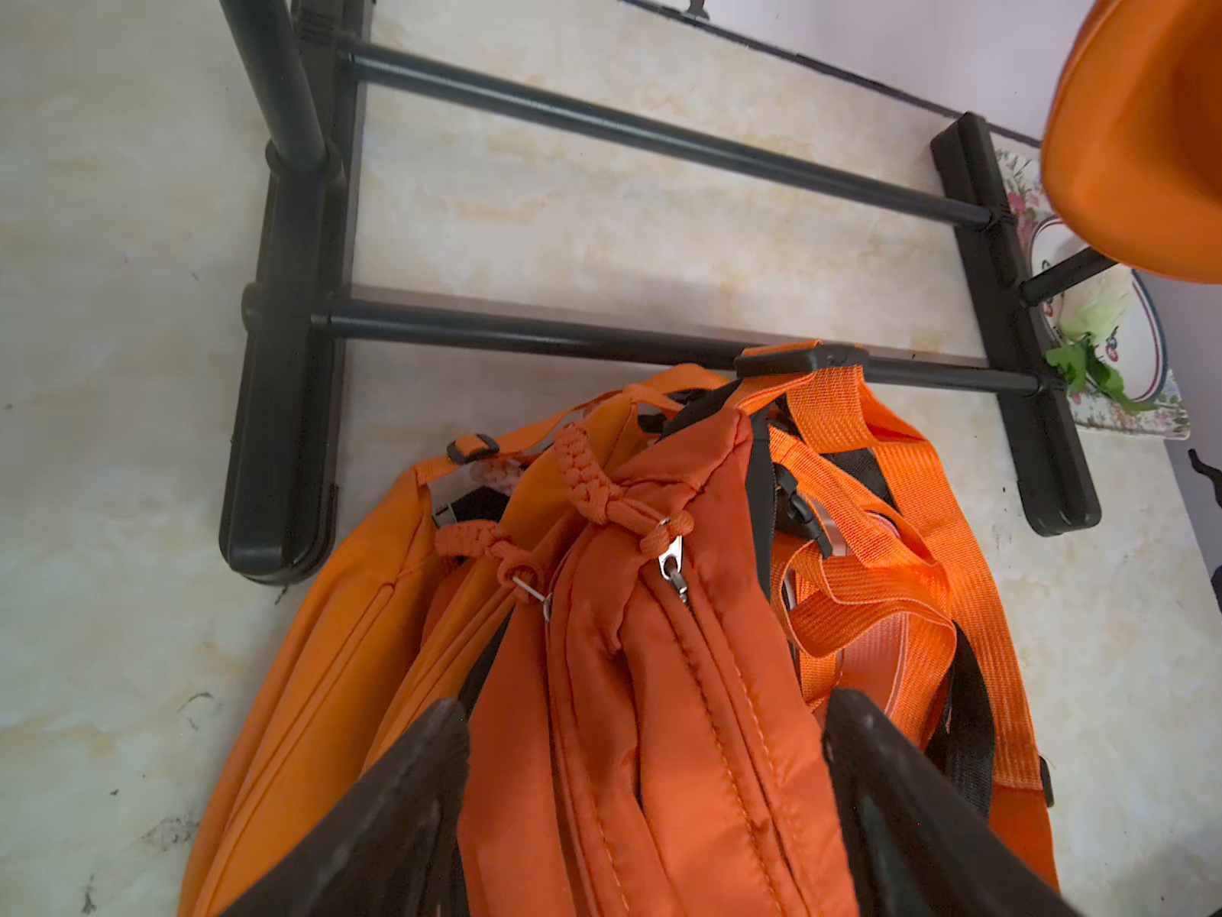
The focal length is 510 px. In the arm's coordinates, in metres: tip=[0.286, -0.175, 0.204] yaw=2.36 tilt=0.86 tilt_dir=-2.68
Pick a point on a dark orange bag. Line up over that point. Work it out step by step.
Dark orange bag: at (664, 675)
Where the gripper would land: (571, 695)
Error right in the image ≈ 0.024 m
Error up in the image ≈ 0.006 m
Image right, in the arm's axes = (cos(yaw), sin(yaw)) = (cos(2.36), sin(2.36)) = (-0.710, 0.704)
Image up, in the arm's axes = (-sin(yaw), cos(yaw)) = (-0.704, -0.710)
Move = error right × image right + error up × image up = 0.024 × (-0.710, 0.704) + 0.006 × (-0.704, -0.710) = (-0.021, 0.013) m
Target = tip + move = (0.286, -0.175) + (-0.021, 0.013) = (0.265, -0.162) m
Distance to move = √((-0.021)² + 0.013²) = 0.025 m
Lined up already (within 0.02 m)? 0.025 ≥ 0.02, so no
